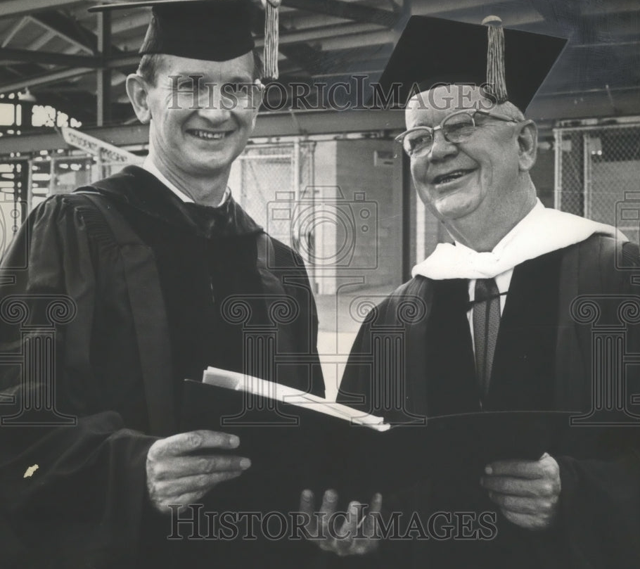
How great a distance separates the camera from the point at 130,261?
2.55 meters

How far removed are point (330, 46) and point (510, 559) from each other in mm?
2220

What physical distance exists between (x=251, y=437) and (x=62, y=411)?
76 cm

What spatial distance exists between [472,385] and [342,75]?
4.41 ft

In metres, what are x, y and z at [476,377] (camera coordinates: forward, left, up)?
(2.64, -0.63, -0.37)

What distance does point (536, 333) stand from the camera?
261 centimetres

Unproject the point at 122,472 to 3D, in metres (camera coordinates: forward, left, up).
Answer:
(2.59, 0.78, -0.74)

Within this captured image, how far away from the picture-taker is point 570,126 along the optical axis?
2.66m

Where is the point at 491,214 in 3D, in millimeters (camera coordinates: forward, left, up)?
(2639, -694, 284)

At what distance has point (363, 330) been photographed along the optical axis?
266 centimetres

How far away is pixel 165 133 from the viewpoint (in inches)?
103

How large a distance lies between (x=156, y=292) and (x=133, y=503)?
2.78 feet

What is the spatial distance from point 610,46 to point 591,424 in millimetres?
1543

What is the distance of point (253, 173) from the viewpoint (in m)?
2.64

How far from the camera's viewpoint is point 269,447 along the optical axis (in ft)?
8.59

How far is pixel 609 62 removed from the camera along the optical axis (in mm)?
2661

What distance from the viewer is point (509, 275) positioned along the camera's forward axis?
264cm

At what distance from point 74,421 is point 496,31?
228 centimetres
